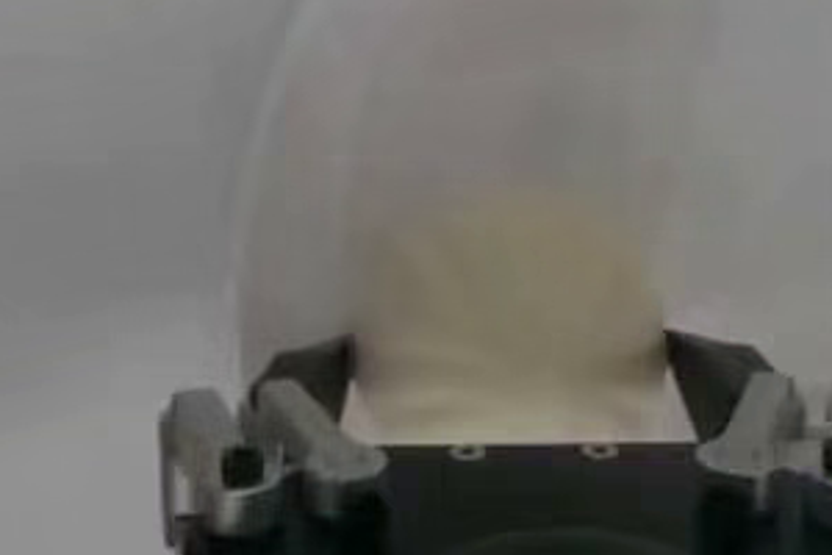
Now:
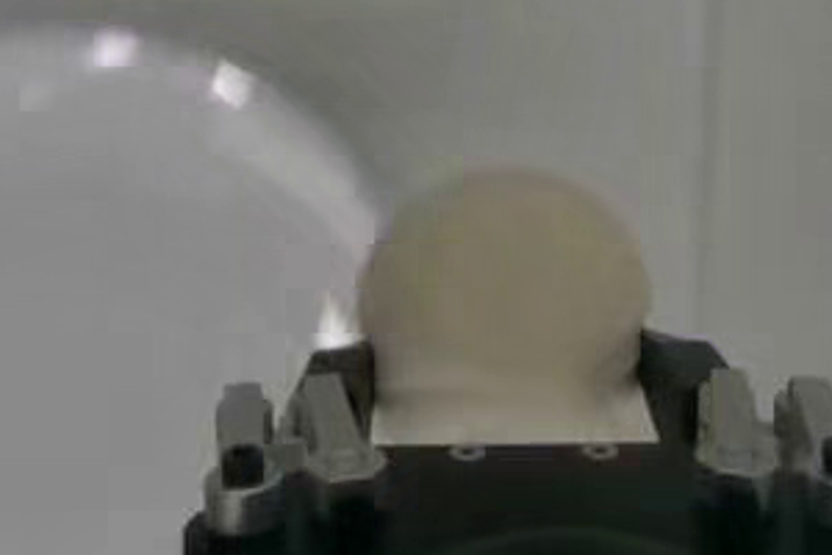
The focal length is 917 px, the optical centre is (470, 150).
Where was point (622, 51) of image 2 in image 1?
out of view
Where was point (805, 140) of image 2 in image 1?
out of view
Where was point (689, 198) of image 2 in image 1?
out of view
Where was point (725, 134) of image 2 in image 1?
out of view
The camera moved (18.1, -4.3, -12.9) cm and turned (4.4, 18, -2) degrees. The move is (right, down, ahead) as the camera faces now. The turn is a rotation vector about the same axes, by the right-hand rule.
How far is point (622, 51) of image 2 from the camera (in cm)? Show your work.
Match in image 1: out of view, so can't triangulate
Depth by eye ≈ 53.1 cm
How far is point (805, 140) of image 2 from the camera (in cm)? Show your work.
Match in image 1: out of view, so can't triangulate
Depth by eye ≈ 49.5 cm
